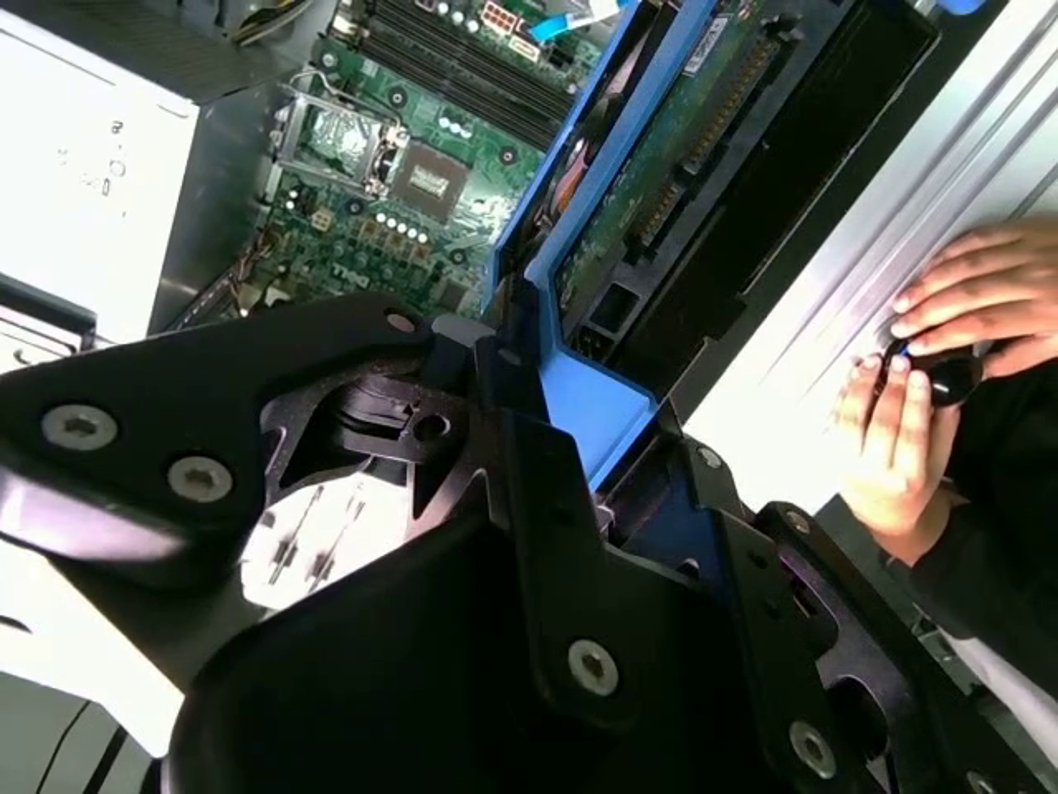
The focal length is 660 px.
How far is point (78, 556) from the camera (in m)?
0.064
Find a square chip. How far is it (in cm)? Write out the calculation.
Pixel: (432, 177)
Edges: (401, 167), (459, 196)
Size in pixels = sqrt((459 - 401)^2 + (196 - 167)^2) = 65 px
True size: about 4.0 cm
Distance from the camera = focal length * true size / size in pixels = 660 * 4.0 / 65 = 40.6 cm
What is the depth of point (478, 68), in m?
0.382
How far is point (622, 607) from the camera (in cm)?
7.5
